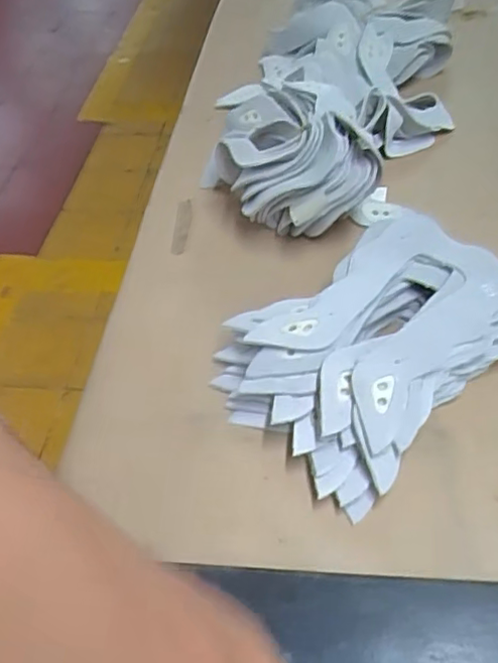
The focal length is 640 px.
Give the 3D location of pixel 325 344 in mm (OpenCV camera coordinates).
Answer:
(36, 6, 300)

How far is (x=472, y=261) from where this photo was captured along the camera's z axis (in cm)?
33.0

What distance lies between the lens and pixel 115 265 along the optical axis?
153.6 centimetres

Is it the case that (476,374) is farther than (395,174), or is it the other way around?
(395,174)

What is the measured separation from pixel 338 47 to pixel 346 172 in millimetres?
203

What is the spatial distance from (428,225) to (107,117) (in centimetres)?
173.9

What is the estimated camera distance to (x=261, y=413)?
306 mm

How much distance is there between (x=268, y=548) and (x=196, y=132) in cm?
34.3

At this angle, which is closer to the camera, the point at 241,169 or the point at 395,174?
the point at 241,169

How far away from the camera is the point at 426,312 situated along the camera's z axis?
0.998 feet

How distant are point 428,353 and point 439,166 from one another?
212 mm

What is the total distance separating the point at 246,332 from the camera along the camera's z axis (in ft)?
1.026

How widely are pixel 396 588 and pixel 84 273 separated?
4.517 ft

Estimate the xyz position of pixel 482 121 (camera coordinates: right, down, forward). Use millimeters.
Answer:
(181, -163, 486)

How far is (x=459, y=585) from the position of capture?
0.230 m

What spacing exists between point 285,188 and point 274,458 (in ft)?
0.531

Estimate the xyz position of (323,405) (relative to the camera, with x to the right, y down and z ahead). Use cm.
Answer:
(3.3, 3.3, 28.3)

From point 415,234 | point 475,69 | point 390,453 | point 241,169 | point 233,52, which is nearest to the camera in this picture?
point 390,453

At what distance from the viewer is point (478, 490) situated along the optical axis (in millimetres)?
278

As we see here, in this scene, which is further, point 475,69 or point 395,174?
point 475,69

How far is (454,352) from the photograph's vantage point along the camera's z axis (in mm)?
299

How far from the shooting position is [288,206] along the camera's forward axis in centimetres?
38.1

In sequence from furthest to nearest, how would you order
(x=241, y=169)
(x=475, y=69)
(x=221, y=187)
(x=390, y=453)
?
(x=475, y=69) > (x=221, y=187) > (x=241, y=169) > (x=390, y=453)
